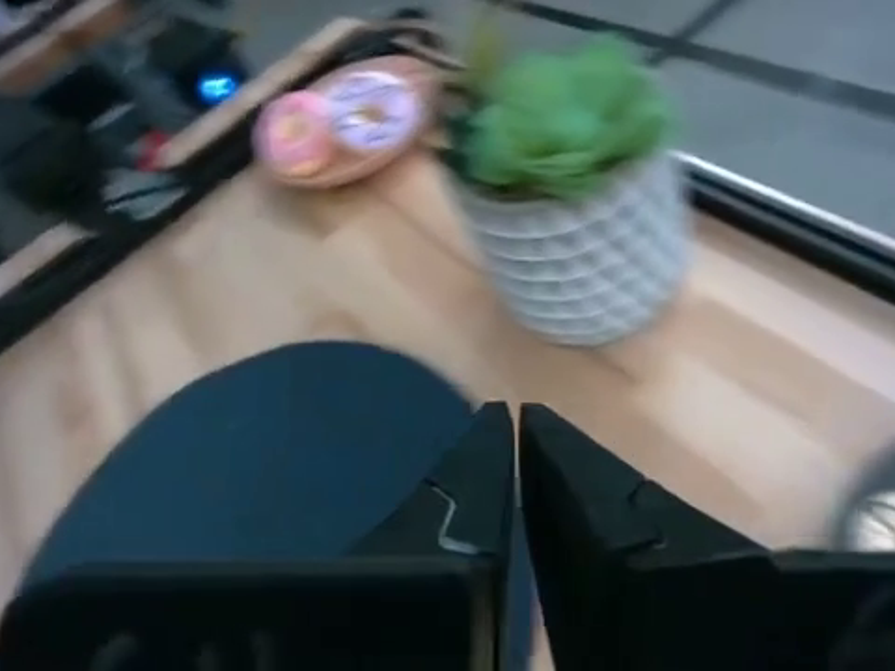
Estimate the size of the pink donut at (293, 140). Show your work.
Real span ≈ 8.6 cm
Opposite edges: (293, 92), (293, 176)
Span in the image = 176 - 92 = 84 px
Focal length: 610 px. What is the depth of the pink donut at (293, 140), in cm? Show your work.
Depth = focal length × real span / span in the image = 610 × 8.6 / 84 = 62.5 cm
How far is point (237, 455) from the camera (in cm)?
44.0
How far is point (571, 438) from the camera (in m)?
0.09
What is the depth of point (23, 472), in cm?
51.7
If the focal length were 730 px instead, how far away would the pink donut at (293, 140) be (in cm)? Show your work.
Depth = focal length × real span / span in the image = 730 × 8.6 / 84 = 74.7 cm
